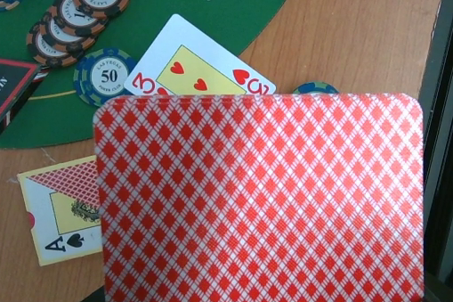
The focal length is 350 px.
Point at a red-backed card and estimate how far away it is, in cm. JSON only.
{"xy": [262, 216], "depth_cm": 7.1}
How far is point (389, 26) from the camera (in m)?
0.25
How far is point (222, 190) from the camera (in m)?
0.07
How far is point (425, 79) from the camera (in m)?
0.26
